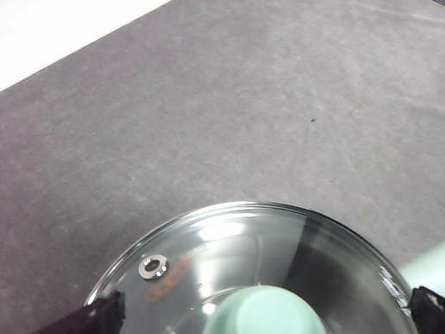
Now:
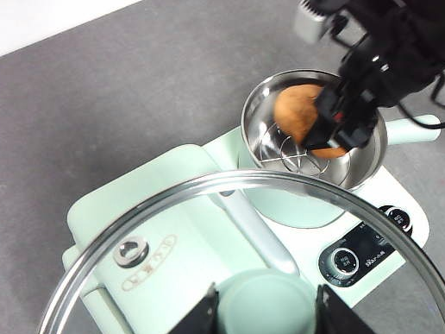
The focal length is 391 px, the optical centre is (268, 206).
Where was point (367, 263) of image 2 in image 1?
out of view
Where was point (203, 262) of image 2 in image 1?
out of view
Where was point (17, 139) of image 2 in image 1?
out of view
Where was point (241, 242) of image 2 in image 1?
out of view
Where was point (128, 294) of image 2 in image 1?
out of view
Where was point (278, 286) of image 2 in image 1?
moved
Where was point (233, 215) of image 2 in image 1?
out of view
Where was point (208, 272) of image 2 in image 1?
out of view
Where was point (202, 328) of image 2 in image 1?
on the gripper
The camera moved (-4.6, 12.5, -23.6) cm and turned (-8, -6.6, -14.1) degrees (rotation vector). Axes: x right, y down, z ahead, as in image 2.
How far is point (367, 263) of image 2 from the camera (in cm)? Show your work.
Match in image 1: out of view, so can't triangulate
Depth by eye ≈ 44.4 cm
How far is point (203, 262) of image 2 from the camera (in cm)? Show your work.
Match in image 1: out of view, so can't triangulate
Depth by eye ≈ 39.1 cm
